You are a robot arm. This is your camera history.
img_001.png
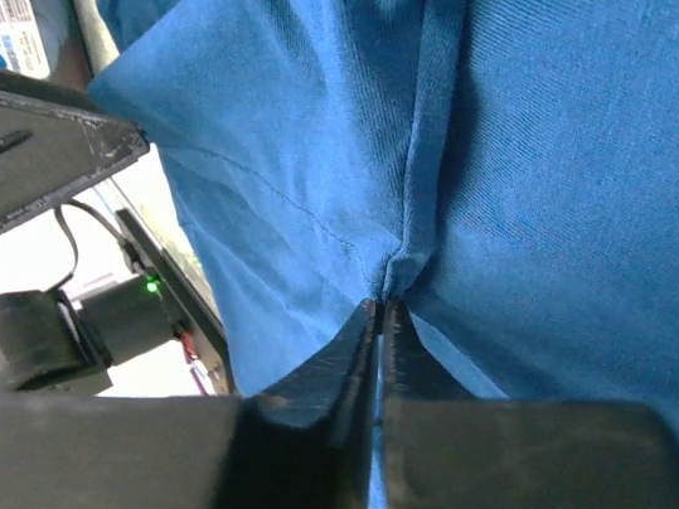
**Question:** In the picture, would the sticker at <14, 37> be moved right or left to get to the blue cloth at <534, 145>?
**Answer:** right

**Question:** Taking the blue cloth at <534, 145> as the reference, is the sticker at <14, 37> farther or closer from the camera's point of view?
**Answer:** farther

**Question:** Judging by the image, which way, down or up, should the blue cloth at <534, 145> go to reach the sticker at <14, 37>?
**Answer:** up

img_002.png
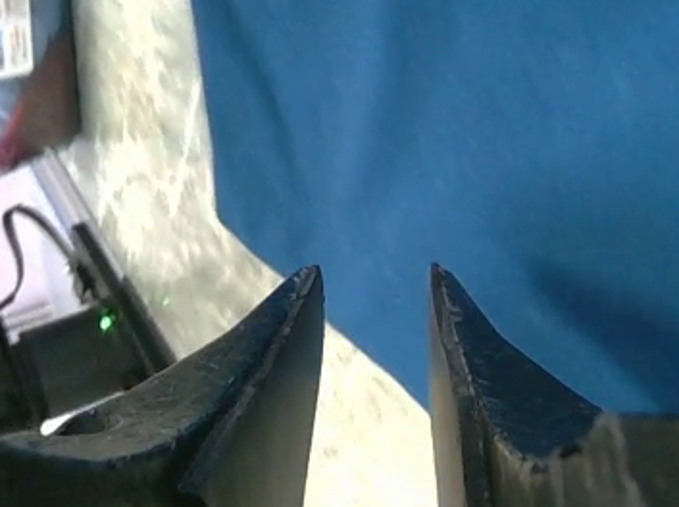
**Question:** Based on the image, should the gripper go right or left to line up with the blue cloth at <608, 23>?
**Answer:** right

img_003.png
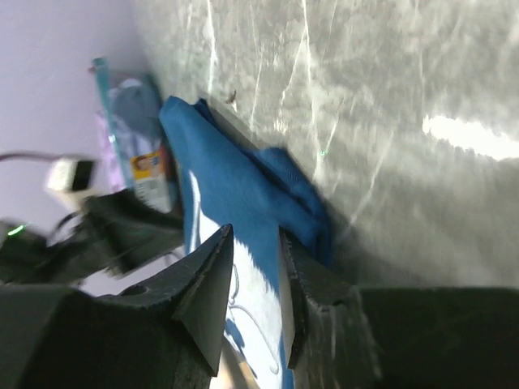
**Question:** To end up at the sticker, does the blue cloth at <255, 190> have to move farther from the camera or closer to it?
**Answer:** farther

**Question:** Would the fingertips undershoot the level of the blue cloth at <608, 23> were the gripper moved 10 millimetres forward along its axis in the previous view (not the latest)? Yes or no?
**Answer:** yes

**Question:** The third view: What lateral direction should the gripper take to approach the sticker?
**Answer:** left

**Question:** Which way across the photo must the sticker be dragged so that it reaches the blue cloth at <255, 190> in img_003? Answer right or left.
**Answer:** right

